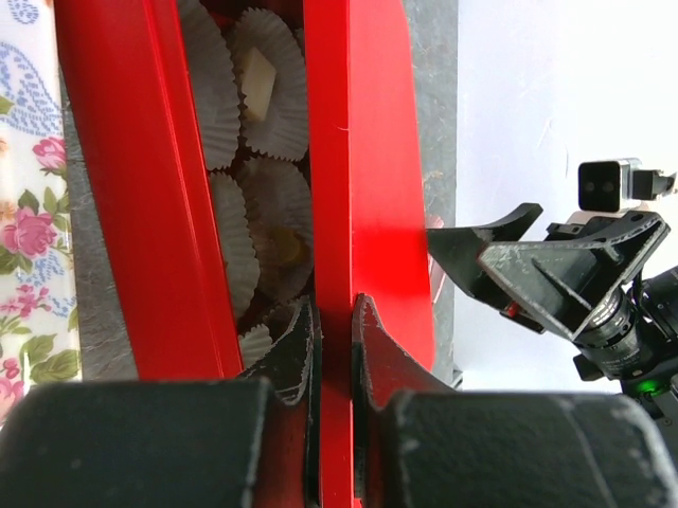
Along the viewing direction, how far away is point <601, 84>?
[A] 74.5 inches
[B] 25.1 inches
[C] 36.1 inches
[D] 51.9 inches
[B]
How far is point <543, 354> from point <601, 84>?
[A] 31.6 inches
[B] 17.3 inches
[B]
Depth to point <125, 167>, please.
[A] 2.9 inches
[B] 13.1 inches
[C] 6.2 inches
[C]
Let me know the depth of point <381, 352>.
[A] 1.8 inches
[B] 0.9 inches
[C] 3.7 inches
[C]
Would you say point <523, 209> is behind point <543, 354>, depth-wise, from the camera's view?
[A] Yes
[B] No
[B]
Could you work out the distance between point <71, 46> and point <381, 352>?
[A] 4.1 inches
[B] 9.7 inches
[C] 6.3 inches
[C]
